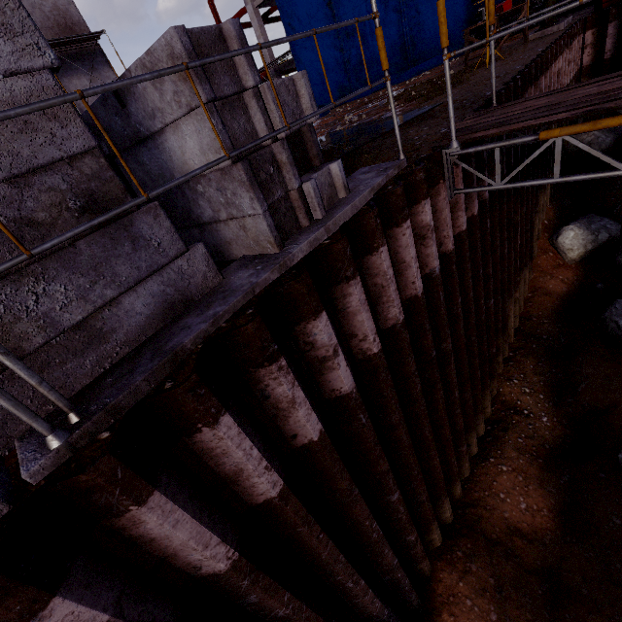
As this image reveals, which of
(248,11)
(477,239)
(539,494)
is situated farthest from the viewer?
(248,11)

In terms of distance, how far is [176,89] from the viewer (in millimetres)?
2004

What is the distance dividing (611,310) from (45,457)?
9630 mm

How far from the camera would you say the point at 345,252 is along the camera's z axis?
8.06ft

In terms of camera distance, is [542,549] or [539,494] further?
[539,494]

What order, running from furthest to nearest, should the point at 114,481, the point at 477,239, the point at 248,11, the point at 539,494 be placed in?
the point at 248,11 > the point at 539,494 > the point at 477,239 > the point at 114,481

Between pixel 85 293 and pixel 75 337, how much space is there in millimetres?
271

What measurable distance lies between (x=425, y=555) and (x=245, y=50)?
22.4 feet

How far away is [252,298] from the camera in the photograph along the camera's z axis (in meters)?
2.19

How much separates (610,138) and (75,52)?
2741cm

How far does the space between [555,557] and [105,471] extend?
7.54m

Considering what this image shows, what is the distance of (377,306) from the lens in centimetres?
315

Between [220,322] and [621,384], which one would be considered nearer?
[220,322]

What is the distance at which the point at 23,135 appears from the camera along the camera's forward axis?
5.14ft

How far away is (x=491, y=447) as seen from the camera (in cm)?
666

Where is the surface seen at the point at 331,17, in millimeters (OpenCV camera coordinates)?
(1237, -17400, 18406)

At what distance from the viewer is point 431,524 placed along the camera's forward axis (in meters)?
5.13

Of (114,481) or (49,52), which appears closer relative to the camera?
(114,481)

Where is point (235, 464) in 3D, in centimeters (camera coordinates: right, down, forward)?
(-48, 99, 200)

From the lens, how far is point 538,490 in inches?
240

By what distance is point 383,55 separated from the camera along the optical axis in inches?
120

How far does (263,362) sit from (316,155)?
215 cm

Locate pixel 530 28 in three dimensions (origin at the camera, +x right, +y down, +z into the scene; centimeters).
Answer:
(911, -1174, 1293)
